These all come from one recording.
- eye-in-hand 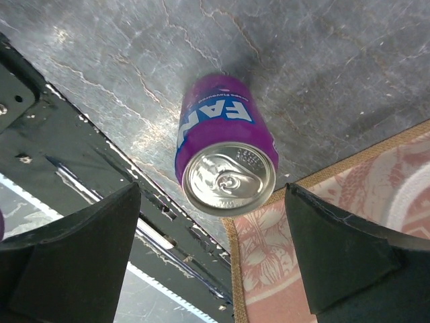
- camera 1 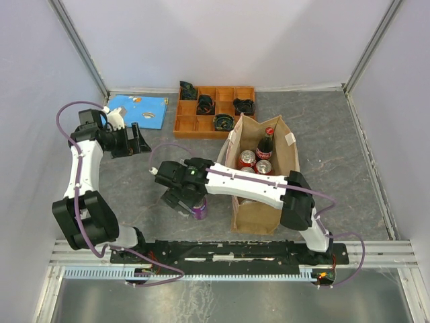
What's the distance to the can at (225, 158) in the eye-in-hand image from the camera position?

14.2 cm

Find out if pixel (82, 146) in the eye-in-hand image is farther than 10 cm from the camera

yes

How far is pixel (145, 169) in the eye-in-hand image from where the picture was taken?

27.8 cm

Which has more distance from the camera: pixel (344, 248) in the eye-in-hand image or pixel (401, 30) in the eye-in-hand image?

pixel (401, 30) in the eye-in-hand image

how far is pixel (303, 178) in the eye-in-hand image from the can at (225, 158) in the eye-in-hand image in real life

18.1 cm

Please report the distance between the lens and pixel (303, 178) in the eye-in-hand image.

29.5 cm

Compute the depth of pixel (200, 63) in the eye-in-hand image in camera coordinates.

22.3 cm

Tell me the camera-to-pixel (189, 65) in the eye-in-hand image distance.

22.4 cm

